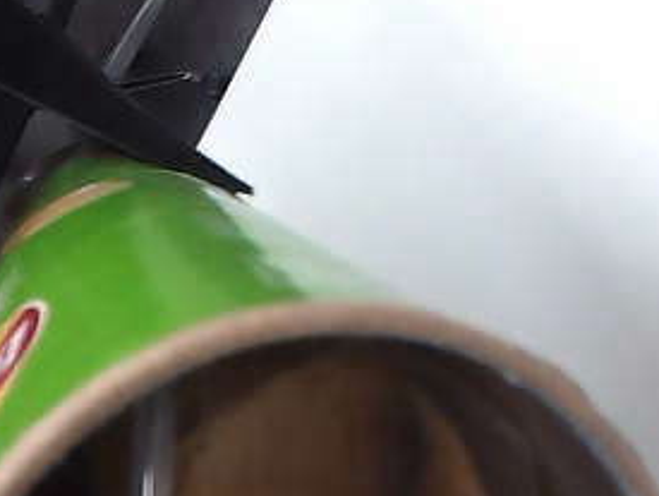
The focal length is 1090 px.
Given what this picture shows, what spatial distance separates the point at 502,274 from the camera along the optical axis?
34.1cm

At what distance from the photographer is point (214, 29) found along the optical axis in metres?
2.158

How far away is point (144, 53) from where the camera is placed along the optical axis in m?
2.433

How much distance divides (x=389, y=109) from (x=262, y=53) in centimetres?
12.8

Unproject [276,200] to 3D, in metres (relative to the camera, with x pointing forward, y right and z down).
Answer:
(0.471, -0.023, -0.021)

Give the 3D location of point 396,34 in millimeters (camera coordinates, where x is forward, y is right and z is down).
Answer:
(429, 27, -84)

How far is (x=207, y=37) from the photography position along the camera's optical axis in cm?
216.8

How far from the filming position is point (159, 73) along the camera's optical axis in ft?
7.630

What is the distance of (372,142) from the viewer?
1.385 feet

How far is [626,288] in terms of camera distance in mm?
300

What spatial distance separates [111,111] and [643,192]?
0.497ft

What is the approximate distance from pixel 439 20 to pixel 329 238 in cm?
9.4

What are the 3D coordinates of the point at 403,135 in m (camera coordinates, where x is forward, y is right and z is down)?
(0.405, 0.028, -0.042)

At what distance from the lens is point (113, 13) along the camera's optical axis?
8.777 feet

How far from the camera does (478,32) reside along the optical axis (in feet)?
1.266
